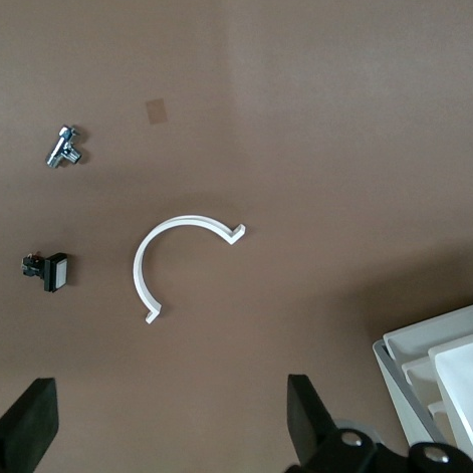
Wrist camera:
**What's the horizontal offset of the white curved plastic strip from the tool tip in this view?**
5.3cm to the right.

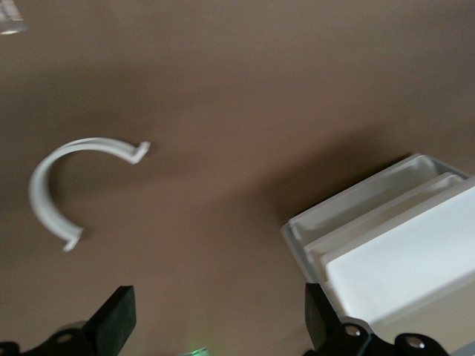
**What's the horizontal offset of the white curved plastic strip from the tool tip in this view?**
25.7cm to the left.

